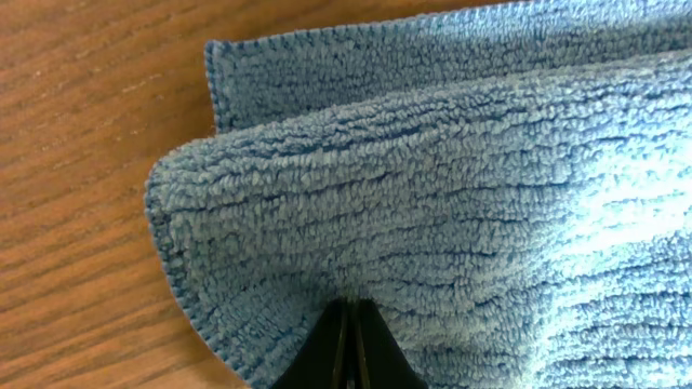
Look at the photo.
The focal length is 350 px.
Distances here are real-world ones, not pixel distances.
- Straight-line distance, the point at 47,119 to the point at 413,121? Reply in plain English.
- Between the point at 47,119 and the point at 413,121, the distance is 9.7cm.
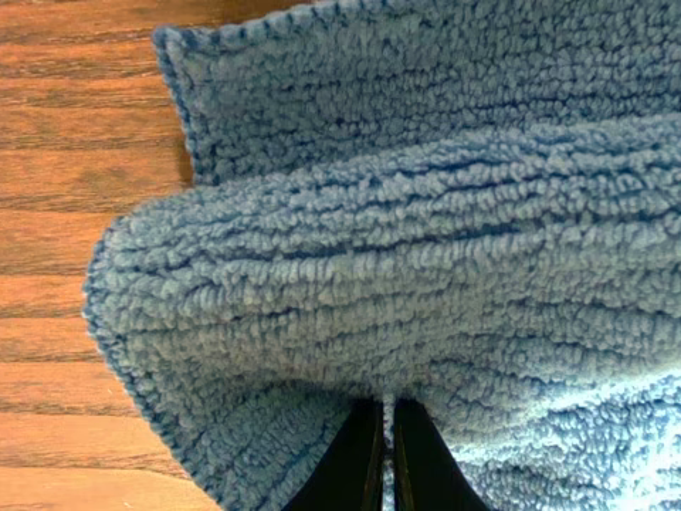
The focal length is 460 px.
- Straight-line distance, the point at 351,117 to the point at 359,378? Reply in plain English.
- Between the point at 351,117 and the point at 359,378, the distance is 4.4cm.
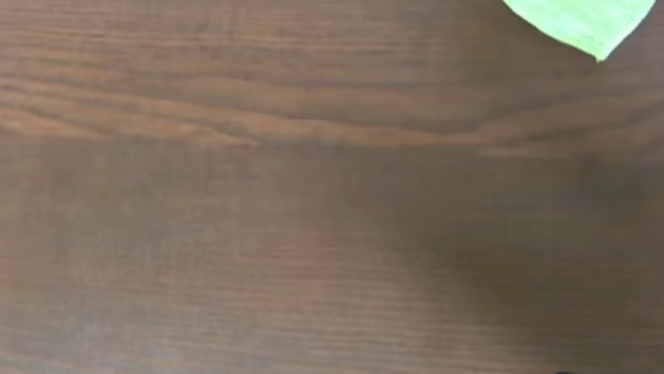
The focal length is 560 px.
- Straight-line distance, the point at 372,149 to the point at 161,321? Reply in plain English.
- Between the point at 372,149 and the point at 161,321, the distance is 17.0cm.
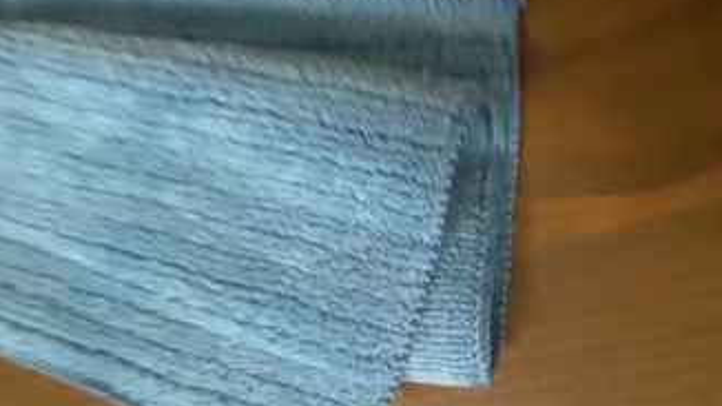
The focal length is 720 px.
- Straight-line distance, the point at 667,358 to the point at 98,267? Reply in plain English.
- Between the point at 667,358 and the point at 98,267, the distance is 15.1cm.
